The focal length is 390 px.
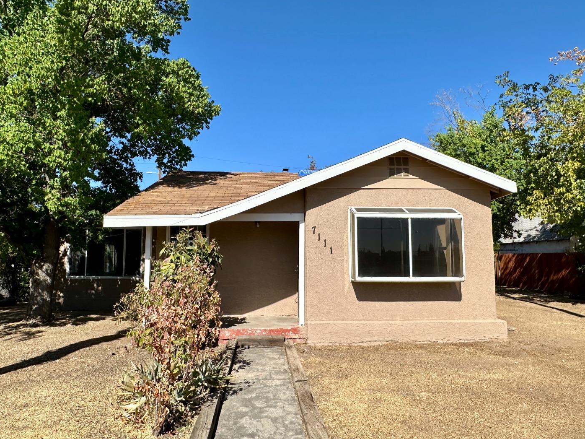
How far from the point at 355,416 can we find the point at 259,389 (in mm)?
1417

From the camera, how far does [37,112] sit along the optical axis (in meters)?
8.41

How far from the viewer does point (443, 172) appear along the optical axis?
823 cm

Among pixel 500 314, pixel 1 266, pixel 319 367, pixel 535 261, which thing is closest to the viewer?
pixel 319 367

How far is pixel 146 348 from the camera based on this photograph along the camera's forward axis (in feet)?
14.9

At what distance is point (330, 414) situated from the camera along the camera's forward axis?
4.58 m

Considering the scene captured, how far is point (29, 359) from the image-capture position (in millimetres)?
6753

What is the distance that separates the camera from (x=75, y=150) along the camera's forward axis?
836cm

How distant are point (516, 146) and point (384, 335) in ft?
35.1

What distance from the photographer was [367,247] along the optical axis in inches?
297

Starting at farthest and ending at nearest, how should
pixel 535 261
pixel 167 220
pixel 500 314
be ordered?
pixel 535 261 → pixel 500 314 → pixel 167 220

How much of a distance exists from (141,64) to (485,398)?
998 centimetres

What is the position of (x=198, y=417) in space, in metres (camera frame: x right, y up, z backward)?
(-1.03, -2.15, -4.22)

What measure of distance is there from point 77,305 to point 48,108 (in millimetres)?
6597

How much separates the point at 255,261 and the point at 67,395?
4.89m

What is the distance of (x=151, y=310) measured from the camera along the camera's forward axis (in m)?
4.42

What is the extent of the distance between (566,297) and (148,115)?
54.9 ft

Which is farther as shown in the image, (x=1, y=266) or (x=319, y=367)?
(x=1, y=266)

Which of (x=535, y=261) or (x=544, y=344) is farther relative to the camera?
(x=535, y=261)

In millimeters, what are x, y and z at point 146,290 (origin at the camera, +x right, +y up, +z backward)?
(-2274, -1100, -6015)

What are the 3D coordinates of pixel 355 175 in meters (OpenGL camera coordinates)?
(1.30, 0.90, -8.10)

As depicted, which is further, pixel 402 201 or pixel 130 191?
pixel 130 191

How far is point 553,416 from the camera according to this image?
4.60 metres
